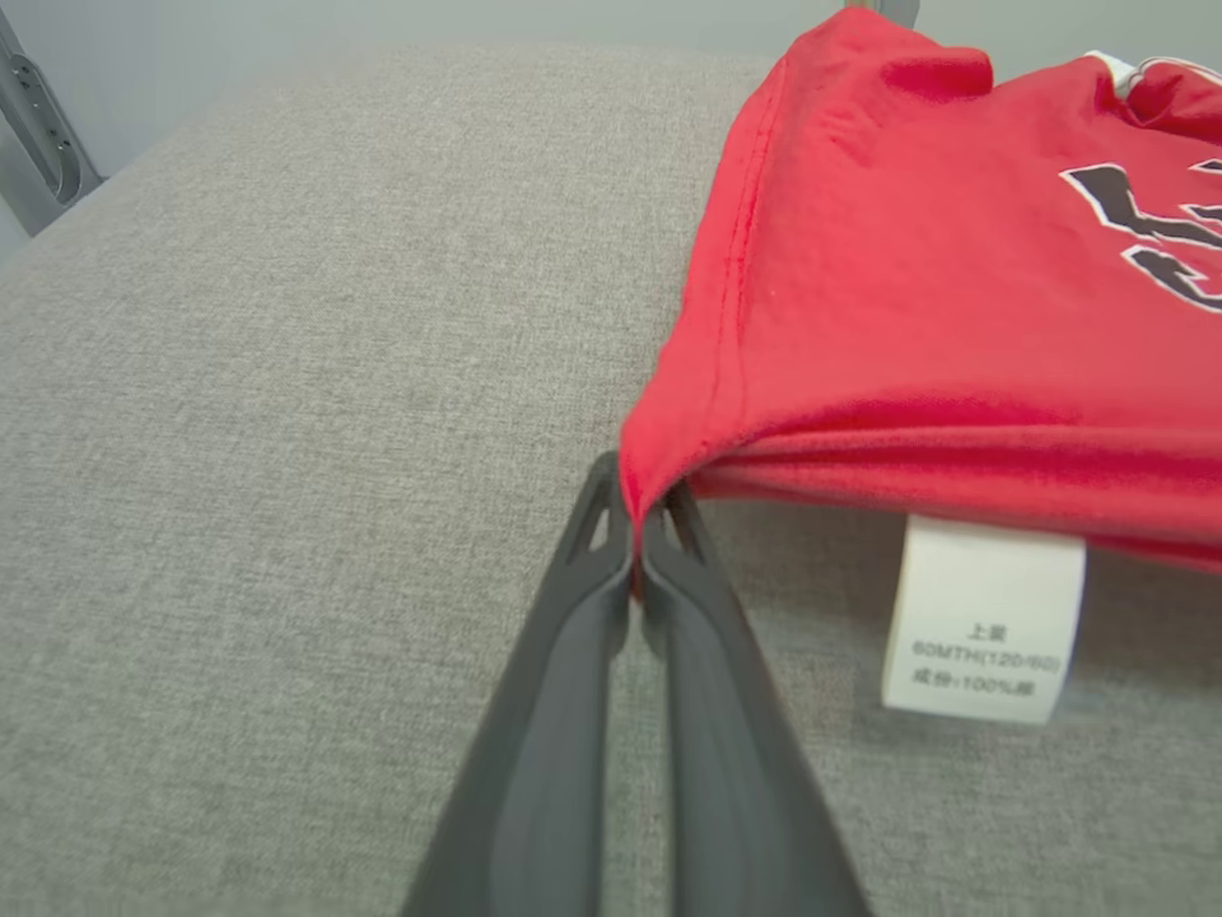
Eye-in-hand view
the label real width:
29 millimeters
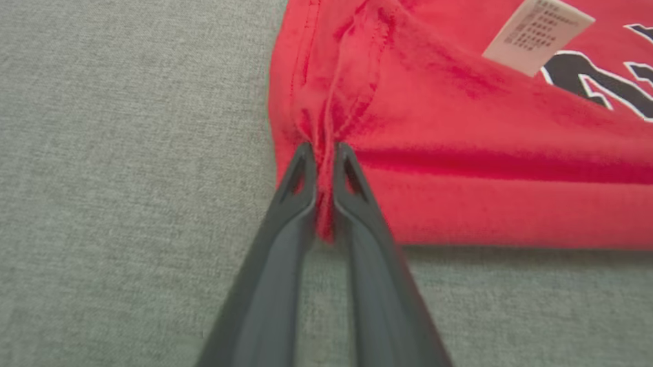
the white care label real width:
33 millimeters
